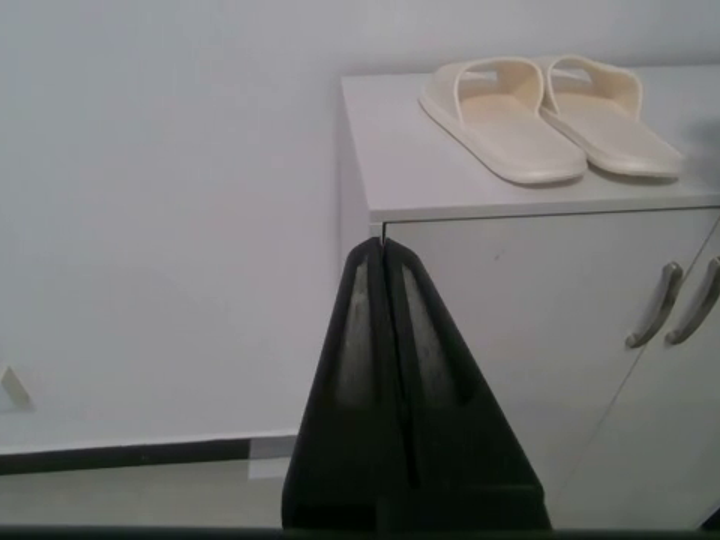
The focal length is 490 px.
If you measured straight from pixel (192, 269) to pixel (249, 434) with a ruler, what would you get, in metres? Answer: The distance from pixel (192, 269) to pixel (249, 434) is 0.339 metres.
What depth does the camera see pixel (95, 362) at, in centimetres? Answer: The range from the camera to pixel (95, 362) is 63.8 centimetres.
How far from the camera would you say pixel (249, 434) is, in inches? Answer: In camera coordinates, pixel (249, 434) has a depth of 30.6 inches.
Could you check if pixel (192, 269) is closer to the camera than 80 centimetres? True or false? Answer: true
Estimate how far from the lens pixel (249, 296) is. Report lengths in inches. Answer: Measured from the camera, pixel (249, 296) is 23.6 inches away.
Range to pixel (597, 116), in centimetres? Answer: Seen from the camera, pixel (597, 116) lies at a depth of 34.4 centimetres.
